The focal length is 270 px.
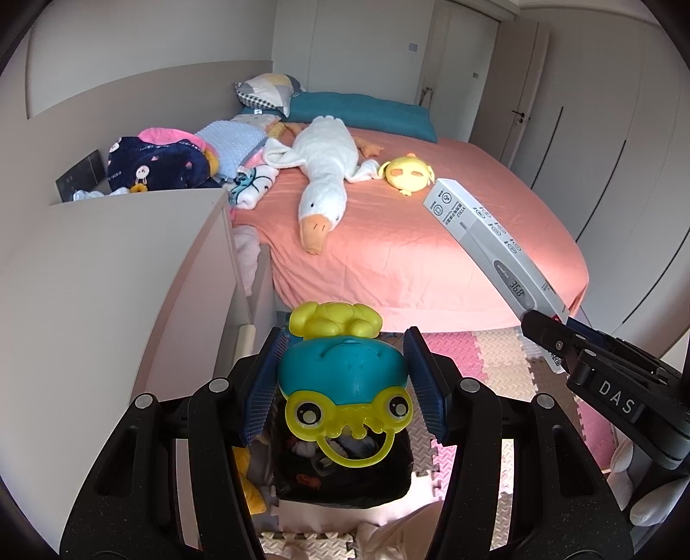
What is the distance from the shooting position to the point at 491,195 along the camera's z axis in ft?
3.743

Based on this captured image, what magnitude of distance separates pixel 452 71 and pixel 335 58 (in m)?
2.111

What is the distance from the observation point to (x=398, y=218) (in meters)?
0.854

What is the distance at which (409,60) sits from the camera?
2.057 m

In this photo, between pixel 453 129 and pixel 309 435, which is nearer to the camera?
pixel 309 435

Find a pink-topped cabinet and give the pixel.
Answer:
(108, 276)

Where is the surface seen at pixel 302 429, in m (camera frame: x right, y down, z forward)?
(-0.015, 0.054, 0.081)

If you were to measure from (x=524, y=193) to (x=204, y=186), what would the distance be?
159.3cm

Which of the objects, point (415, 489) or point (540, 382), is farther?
point (540, 382)

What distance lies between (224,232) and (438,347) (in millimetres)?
968

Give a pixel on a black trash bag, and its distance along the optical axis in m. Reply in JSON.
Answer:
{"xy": [345, 478], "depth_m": 0.627}

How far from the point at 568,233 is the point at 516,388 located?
2.765 ft

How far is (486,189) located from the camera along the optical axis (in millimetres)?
1194

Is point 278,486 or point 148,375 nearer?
point 148,375

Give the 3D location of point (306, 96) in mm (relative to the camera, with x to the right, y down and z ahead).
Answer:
(-276, -1251, 1548)

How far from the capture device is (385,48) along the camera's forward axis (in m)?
1.963

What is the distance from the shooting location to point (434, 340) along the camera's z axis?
106.9 centimetres

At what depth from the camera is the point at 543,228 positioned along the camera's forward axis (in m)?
1.000

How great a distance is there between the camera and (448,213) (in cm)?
18.0
